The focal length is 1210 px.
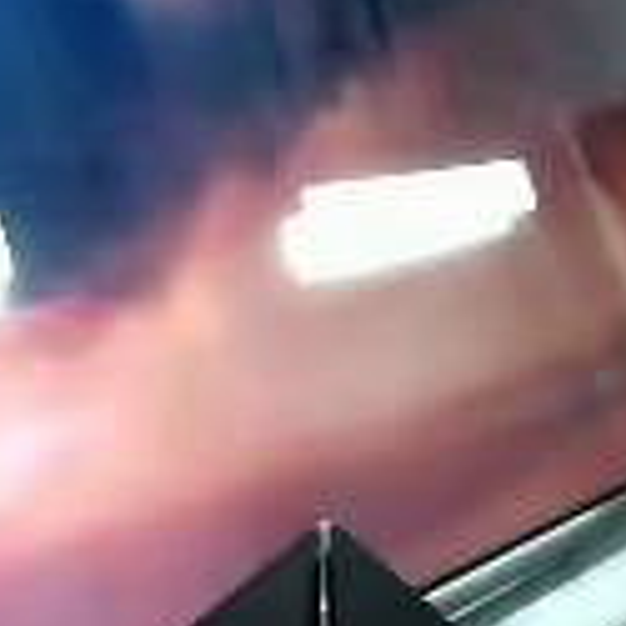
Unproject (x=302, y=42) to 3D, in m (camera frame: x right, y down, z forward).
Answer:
(-0.005, -0.130, 0.589)

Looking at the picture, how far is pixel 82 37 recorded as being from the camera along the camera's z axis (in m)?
0.50

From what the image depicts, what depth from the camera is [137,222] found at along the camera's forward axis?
0.49 m

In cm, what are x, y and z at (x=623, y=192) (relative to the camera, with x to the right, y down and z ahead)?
(19.5, -7.5, 76.0)

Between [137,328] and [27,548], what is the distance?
0.10 m

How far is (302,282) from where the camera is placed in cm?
55.0

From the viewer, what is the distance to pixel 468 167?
65.6cm

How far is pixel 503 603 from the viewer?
592 millimetres

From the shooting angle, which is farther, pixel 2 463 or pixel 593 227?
pixel 593 227

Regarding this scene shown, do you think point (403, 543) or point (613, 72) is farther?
point (613, 72)

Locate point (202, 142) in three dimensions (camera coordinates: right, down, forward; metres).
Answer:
(-0.048, -0.074, 0.530)

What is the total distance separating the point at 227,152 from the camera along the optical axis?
0.54 metres

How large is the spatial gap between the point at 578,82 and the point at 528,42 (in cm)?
5.0

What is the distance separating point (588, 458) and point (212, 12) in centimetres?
31.7

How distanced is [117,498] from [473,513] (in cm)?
20.8

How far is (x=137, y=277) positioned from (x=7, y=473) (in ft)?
0.33

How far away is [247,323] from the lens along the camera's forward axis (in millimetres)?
522

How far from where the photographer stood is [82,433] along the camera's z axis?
0.45 m

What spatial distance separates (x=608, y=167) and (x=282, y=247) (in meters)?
0.29

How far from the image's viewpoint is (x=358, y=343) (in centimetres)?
56.5

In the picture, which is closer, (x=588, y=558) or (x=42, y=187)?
(x=42, y=187)
